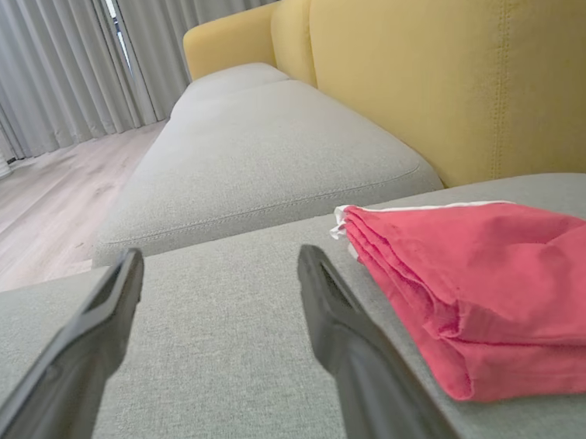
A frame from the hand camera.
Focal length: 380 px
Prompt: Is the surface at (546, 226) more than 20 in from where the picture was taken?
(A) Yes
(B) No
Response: B

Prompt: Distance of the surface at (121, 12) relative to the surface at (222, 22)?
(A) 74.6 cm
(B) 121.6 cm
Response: B

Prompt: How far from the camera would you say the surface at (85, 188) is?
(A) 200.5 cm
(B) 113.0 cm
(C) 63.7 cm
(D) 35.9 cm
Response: A

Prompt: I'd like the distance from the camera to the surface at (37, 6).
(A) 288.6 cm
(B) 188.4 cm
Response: A

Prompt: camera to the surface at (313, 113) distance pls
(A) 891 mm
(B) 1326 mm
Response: A

